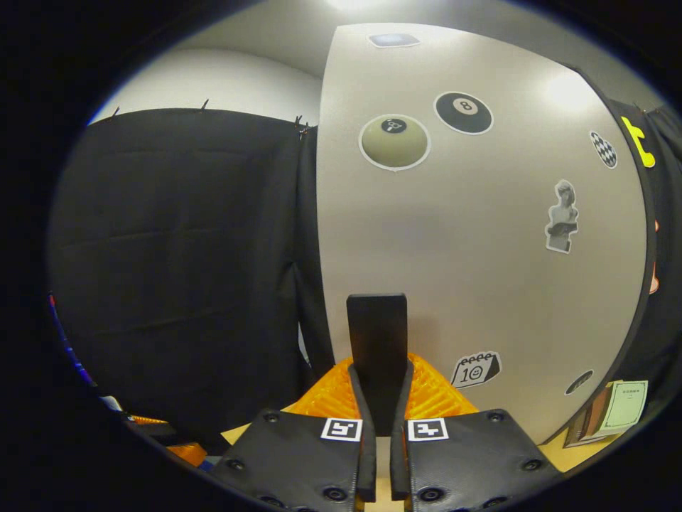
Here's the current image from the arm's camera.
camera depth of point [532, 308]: 12 centimeters
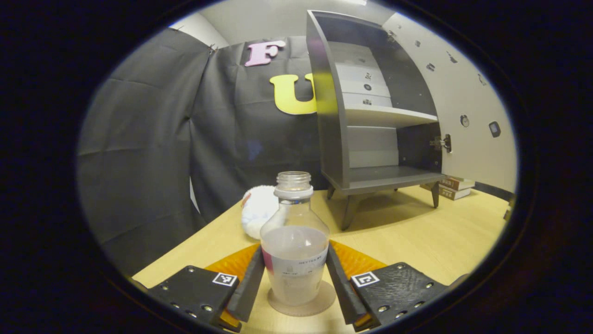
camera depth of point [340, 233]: 34 centimeters
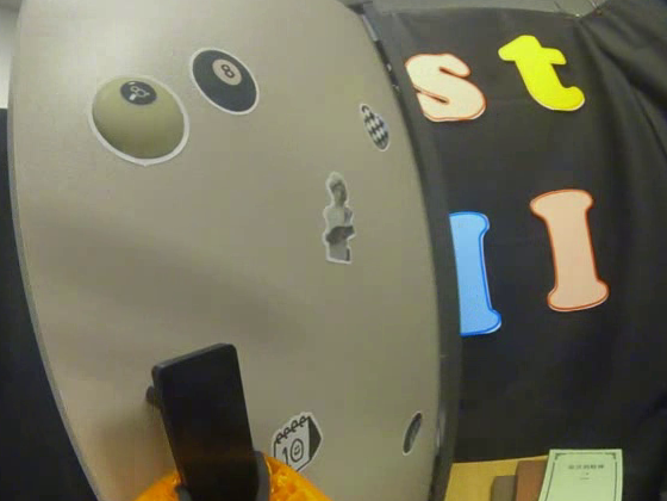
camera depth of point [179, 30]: 16 centimeters
